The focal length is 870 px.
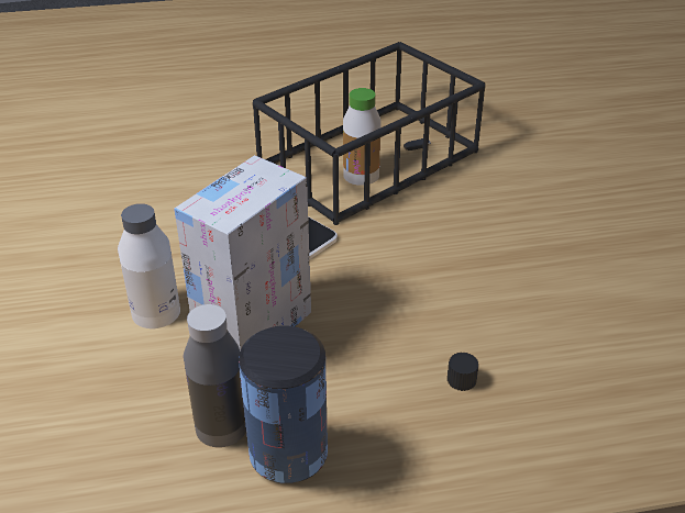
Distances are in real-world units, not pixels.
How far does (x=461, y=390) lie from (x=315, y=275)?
21.3 cm

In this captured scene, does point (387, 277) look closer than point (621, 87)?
Yes

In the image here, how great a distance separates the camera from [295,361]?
656mm

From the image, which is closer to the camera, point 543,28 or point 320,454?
point 320,454

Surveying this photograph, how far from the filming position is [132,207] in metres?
0.808

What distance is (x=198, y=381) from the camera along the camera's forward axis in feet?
2.288

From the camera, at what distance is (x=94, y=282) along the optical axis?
2.998 ft

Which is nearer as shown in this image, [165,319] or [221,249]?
[221,249]

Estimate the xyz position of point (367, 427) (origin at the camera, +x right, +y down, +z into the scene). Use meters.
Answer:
(0.022, 0.149, 0.762)

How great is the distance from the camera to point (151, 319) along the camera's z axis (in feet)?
2.794

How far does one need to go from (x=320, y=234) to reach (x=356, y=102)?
0.158m

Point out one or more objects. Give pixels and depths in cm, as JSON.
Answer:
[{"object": "bottle", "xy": [356, 126], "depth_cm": 100.3}, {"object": "box", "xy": [249, 247], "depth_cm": 74.2}, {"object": "cap", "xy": [462, 371], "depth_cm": 78.3}, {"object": "can", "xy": [285, 402], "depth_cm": 65.1}]

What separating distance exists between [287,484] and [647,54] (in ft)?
3.050

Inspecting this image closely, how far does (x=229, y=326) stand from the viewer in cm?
78.4

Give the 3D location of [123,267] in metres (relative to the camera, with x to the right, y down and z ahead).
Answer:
(-0.205, 0.010, 0.821)

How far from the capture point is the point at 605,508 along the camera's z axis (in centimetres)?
69.8

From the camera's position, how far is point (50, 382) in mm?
805

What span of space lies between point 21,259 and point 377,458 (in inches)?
18.11
